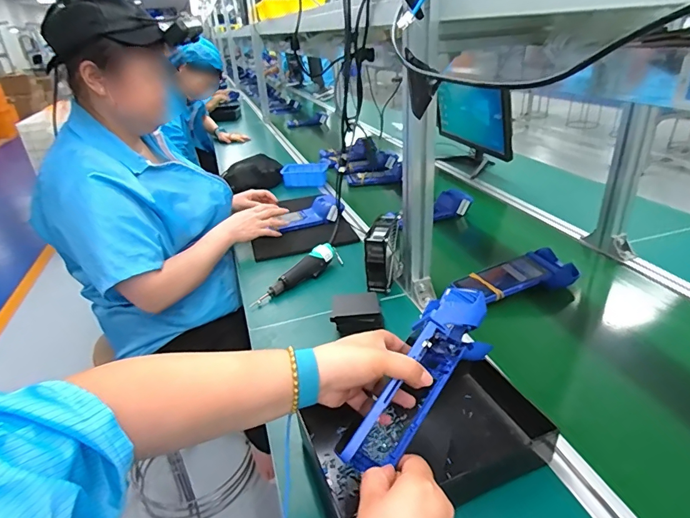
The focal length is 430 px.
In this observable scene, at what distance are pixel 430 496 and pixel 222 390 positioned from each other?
19.7cm

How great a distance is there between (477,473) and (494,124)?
1401 millimetres

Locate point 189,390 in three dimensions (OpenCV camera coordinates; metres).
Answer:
(-0.138, 0.117, 0.386)

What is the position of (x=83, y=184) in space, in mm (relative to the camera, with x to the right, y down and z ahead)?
(-464, -133, 772)

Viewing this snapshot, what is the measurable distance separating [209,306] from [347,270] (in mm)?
330

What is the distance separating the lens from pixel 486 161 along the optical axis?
57.60 inches

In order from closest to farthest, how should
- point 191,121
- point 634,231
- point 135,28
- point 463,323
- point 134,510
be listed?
point 463,323
point 135,28
point 634,231
point 134,510
point 191,121

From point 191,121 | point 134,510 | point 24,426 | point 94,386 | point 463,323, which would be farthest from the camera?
point 191,121

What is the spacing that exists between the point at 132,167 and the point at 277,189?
1.904 feet

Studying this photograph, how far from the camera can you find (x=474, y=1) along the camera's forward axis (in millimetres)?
578

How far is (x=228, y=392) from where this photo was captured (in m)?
0.393

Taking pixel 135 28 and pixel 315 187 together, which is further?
pixel 315 187

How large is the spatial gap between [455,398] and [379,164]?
1.106 meters

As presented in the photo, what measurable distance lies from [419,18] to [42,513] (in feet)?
2.132

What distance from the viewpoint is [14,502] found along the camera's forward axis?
10.61 inches

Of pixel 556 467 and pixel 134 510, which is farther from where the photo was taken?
pixel 134 510

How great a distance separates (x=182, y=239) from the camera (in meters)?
0.924

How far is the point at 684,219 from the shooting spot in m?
0.956

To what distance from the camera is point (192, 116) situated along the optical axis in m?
2.062

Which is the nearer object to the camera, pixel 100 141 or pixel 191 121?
pixel 100 141

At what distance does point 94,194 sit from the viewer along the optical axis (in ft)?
2.548

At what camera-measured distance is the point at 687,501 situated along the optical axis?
0.673m

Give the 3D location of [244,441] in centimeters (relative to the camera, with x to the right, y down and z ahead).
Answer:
(-31.0, 55.9, 133.4)
